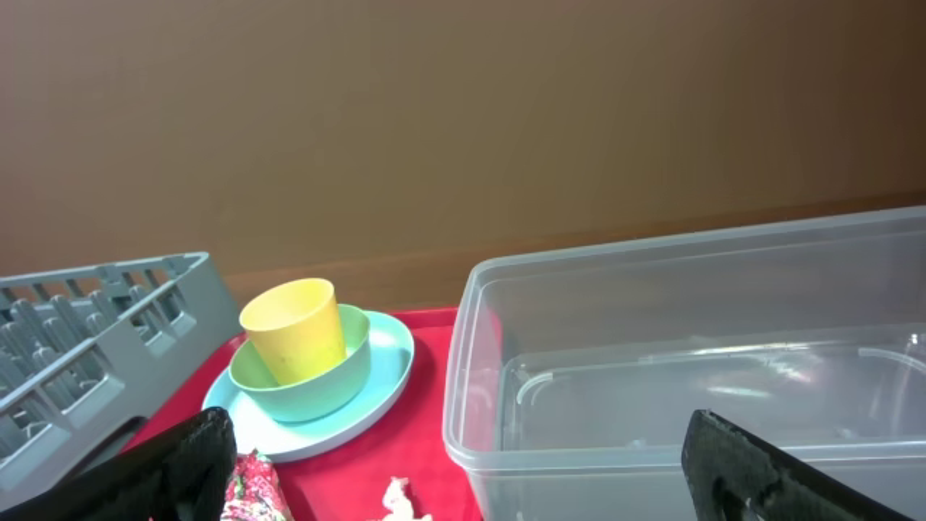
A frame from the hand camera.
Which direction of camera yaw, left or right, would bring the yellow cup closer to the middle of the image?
left
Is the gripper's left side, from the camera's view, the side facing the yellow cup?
yes
